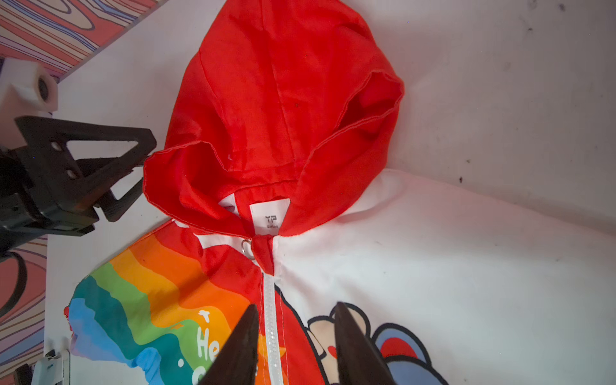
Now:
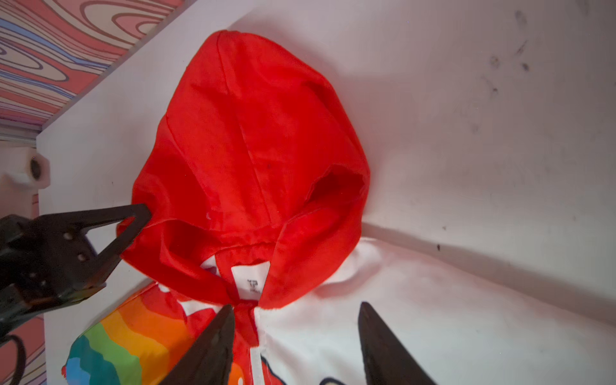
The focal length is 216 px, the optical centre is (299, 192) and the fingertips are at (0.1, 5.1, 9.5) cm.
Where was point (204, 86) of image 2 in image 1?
[241, 18]
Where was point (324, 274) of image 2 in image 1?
[347, 200]
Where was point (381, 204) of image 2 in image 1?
[408, 141]
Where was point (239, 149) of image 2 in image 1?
[269, 86]
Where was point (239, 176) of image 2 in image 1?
[267, 111]
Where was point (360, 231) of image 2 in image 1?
[386, 160]
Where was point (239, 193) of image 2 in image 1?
[266, 128]
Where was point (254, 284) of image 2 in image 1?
[273, 219]
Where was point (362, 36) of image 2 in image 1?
out of view
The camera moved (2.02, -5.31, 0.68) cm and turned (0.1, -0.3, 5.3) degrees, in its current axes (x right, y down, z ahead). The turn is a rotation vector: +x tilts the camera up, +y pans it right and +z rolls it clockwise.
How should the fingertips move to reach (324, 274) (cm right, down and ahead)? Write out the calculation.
Same point in image 1: (347, 200)
Lens distortion: small
Corrected for the turn = (347, 200) rotated by (-0.1, 0.3, -5.3) degrees = (349, 196)
Disparity in y = 196 − 274 = -78 px
Pixels from centre = 196 − 192 = 4 px
Depth = (focal length × move down − pixels from centre × move ahead) / disparity = (216 × (-5.31) − 4 × 0.68) / (-78) = (-1146.96 − 2.72) / (-78) = -1149.68 / (-78) = 14.7 cm
Right of the camera ≈ 1.7 cm
Down from the camera ≈ 5.2 cm
From the fingertips = (right, down, depth) − fingertips = (1.7, 5.2, 14.7) − (0.1, 5.1, 9.5) = (1.6, 0.1, 5.2) cm
Between the fingers? no
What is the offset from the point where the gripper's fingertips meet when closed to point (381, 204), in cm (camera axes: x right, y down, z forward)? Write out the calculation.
Same point in image 1: (408, 141)
Lens distortion: small
Corrected for the turn = (408, 141) rotated by (-0.1, 0.3, -5.3) degrees = (404, 131)
Disparity in y = 131 − 204 = -73 px
Pixels from centre = 131 − 192 = -61 px
Depth = (focal length × move down − pixels from centre × move ahead) / disparity = (216 × (-5.31) − (-61) × 0.68) / (-73) = (-1146.96 − (-41.48)) / (-73) = -1105.48 / (-73) = 15.1 cm
Right of the camera = (x − centre x) × depth / focal length = (381 − 299) × 15.1 / 216 = 5.7 cm
Down from the camera = (y − centre y) × depth / focal length = (204 − 192) × 15.1 / 216 = 0.8 cm
From the fingertips = (right, down, depth) − fingertips = (5.7, 0.8, 15.1) − (0.1, 5.1, 9.5) = (5.6, -4.3, 5.6) cm
Between the fingers? no
